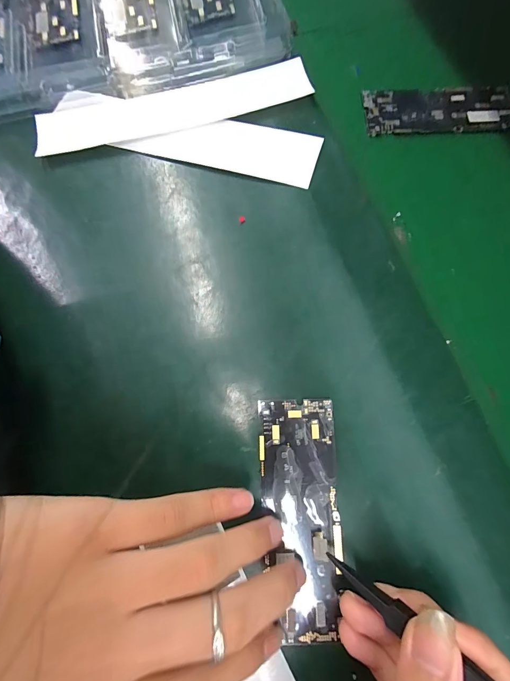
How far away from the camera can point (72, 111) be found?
0.847ft

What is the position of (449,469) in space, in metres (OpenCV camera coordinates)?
(0.113, 0.076, 0.173)

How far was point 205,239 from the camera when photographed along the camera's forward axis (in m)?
0.226

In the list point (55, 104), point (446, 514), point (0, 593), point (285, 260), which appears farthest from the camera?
point (55, 104)

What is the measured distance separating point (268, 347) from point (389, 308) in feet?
0.279

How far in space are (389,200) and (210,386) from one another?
0.189 m

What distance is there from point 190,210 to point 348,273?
0.416 feet

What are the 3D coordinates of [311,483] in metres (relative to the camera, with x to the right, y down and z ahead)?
(0.033, 0.084, 0.175)

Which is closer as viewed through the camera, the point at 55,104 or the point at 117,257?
the point at 117,257

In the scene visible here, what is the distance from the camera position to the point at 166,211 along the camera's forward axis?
0.772 feet

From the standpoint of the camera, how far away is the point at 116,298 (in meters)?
0.217

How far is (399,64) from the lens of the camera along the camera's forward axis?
29.8cm

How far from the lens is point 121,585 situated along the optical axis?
4.30 inches

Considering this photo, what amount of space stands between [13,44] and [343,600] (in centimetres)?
47.8

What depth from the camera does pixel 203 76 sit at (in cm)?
25.9

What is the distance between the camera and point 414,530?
168 millimetres

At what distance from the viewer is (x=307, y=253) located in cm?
21.8

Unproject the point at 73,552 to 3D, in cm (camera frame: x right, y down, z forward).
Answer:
(-6.5, 7.7, 10.9)

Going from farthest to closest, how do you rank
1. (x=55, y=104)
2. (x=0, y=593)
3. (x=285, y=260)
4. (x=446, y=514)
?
1. (x=55, y=104)
2. (x=285, y=260)
3. (x=446, y=514)
4. (x=0, y=593)

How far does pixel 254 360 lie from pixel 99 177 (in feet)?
0.617

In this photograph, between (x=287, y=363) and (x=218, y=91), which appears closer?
(x=287, y=363)

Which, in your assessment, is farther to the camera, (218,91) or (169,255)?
(218,91)

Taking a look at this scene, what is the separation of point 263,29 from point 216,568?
36.8 cm
